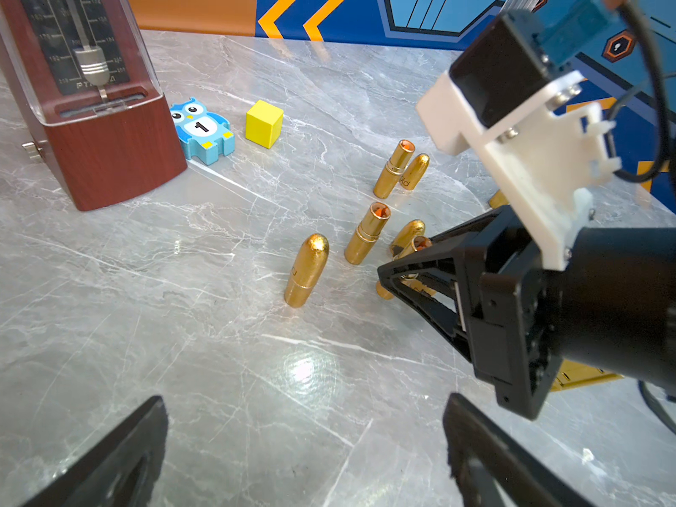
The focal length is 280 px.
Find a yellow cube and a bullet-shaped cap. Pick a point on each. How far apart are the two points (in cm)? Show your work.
Yellow cube: at (264, 117), depth ≈ 28.9 cm
Bullet-shaped cap: at (419, 166), depth ≈ 30.6 cm
Gap in the image plane ≈ 16.9 cm
Depth gap = 30.6 - 28.9 = 1.7 cm
Total distance = √(gap in the image plane² + depth gap²) = √(16.9² + 1.7²) = 17.0 cm
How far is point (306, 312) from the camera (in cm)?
21.9
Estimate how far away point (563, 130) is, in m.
0.11
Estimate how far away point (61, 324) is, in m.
0.18
